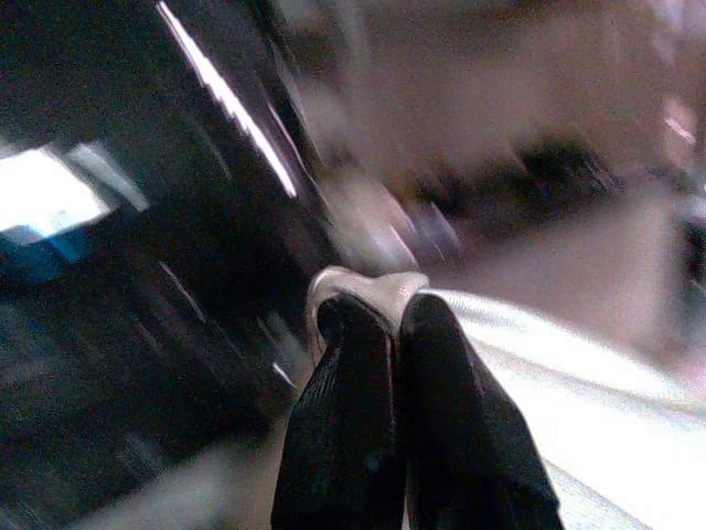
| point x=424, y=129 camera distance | 81.9 cm |
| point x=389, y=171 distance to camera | 81.1 cm |
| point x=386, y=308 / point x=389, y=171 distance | 74.4 cm |
